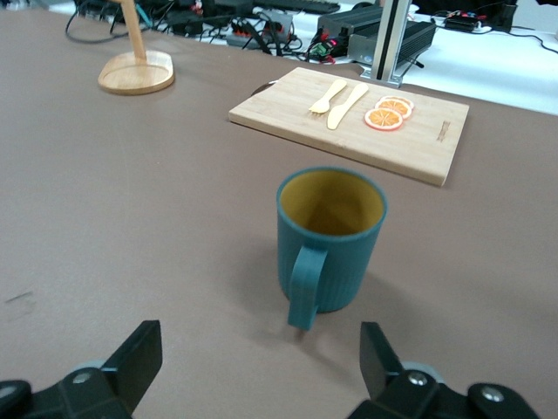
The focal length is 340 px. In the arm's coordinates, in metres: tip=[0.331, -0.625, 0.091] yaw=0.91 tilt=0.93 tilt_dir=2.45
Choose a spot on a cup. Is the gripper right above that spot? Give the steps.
Cup: pixel (330, 240)
Where the gripper would land: (262, 412)
Offset right in the picture ~ 0.044 m
Offset up in the picture ~ 0.074 m
Picture right, in the arm's axes = (cos(yaw), sin(yaw)) = (cos(0.91), sin(0.91)) = (0.614, 0.790)
Picture up, in the arm's axes = (-sin(yaw), cos(yaw)) = (-0.790, 0.614)
Move = offset right * picture right + offset up * picture up = 0.044 * (0.614, 0.790) + 0.074 * (-0.790, 0.614) = (-0.031, 0.080) m
New position = tip + move = (0.331, -0.625) + (-0.031, 0.080) = (0.300, -0.545) m
Length of the move = sqrt((-0.031)**2 + 0.080**2) = 0.086 m
Lined up (within 0.02 m)? 0.086 >= 0.02, so no
